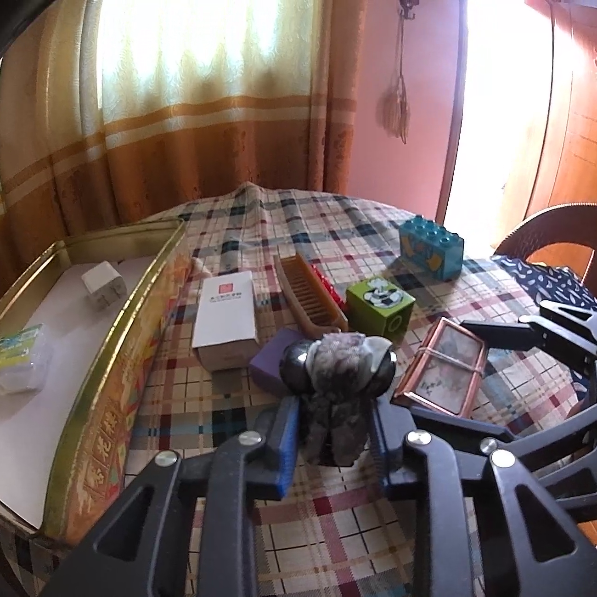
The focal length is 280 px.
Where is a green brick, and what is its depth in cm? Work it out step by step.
Position in the image: (371, 316)
Edge pixels: (346, 298), (410, 316)
Size in the image = √((410 - 346)² + (316 - 298)²) = 66 px
Real size ≈ 4.7 cm
Depth = focal length · real size / size in the image = 280 · 4.7 / 66 = 19.9 cm
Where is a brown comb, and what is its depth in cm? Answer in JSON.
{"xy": [318, 316], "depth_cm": 16.6}
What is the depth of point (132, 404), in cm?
13.0
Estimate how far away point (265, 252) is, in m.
0.29
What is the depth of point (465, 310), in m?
0.22
